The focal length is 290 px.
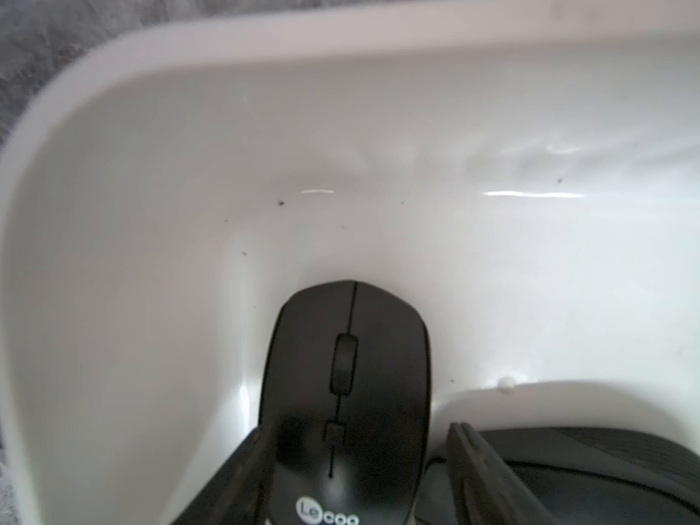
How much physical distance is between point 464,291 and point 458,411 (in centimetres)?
4.4

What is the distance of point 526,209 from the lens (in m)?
0.09

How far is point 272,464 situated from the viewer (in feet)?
0.30

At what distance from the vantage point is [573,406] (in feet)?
0.33

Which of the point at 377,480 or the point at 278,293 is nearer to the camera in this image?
the point at 377,480

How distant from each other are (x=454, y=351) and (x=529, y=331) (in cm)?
2.6

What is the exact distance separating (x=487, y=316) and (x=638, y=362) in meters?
0.05

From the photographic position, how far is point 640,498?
82 mm

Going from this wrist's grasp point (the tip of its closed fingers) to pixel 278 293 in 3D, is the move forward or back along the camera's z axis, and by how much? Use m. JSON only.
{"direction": "forward", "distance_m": 0.020}

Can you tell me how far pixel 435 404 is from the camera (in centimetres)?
11.1

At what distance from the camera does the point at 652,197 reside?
84 mm

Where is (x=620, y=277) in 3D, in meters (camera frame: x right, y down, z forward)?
(0.088, 0.004, 0.091)

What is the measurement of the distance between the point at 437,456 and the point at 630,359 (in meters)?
0.07

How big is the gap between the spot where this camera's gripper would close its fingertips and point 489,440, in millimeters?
48

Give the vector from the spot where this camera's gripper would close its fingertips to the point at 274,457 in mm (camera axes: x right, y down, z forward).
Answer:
(-27, 3, -5)

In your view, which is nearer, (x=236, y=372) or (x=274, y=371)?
(x=274, y=371)

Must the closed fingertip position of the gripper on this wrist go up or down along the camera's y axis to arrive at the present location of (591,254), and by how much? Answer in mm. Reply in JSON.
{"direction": "up", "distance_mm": 55}

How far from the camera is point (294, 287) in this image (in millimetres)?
113

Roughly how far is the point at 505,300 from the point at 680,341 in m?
0.06

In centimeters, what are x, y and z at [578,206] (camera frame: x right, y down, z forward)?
(7.1, -1.6, 8.9)

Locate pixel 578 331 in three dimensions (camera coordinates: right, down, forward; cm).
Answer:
(7.8, 2.2, 9.7)

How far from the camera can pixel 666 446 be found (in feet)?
0.28

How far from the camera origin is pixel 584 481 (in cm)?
8.6

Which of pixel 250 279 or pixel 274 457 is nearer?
pixel 274 457

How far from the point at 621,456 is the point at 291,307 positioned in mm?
113
